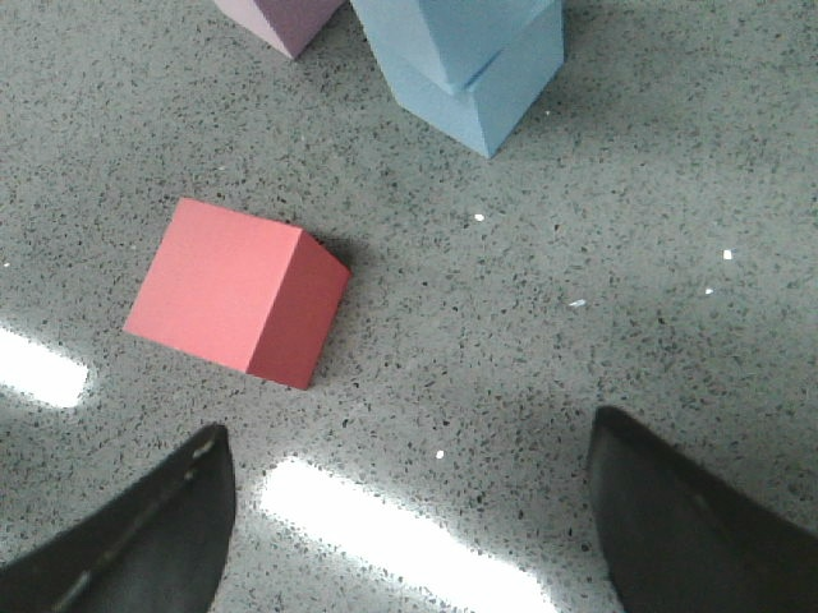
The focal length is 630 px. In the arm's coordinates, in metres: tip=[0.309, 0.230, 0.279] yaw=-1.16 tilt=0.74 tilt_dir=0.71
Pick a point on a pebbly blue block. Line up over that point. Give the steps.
Pebbly blue block: pixel (478, 115)
Going straight down, the gripper lands at: (522, 491)
Offset right in the picture ≈ -0.002 m
Offset up in the picture ≈ 0.151 m
Picture right, in the arm's axes = (cos(yaw), sin(yaw)) = (cos(-1.16), sin(-1.16)) = (0.399, -0.917)
Picture up, in the arm's axes = (-sin(yaw), cos(yaw)) = (0.917, 0.399)
Move = offset right × picture right + offset up × picture up = -0.002 × (0.399, -0.917) + 0.151 × (0.917, 0.399) = (0.138, 0.062) m
Goal = tip + move = (0.309, 0.230) + (0.138, 0.062) = (0.447, 0.292) m
Distance to move = √(0.138² + 0.062²) = 0.151 m
Lined up before the move (within 0.02 m)? 0.151 ≥ 0.02, so no
